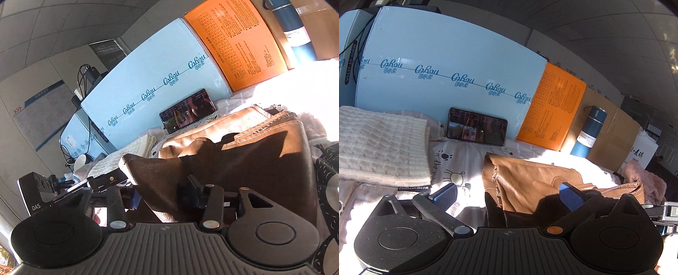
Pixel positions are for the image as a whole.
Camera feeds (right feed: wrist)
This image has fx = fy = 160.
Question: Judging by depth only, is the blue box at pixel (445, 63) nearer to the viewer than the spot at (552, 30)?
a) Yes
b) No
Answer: a) Yes

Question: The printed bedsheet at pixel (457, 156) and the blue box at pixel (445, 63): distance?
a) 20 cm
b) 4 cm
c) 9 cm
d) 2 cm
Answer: a) 20 cm

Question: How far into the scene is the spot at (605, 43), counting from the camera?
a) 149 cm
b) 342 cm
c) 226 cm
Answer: c) 226 cm

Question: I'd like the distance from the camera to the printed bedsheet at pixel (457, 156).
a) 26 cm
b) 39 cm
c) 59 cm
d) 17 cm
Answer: a) 26 cm

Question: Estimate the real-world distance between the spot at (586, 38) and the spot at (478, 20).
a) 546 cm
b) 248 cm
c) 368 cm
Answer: b) 248 cm

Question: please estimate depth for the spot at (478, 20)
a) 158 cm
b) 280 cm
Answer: b) 280 cm

